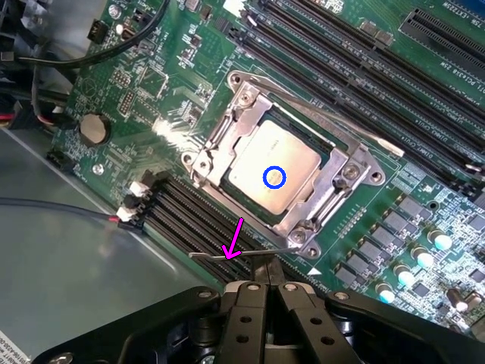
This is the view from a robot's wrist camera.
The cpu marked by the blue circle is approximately 3.8 centimetres in width.
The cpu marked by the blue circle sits 16.6 centimetres from the camera.
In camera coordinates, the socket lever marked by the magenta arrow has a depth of 19.0 centimetres.
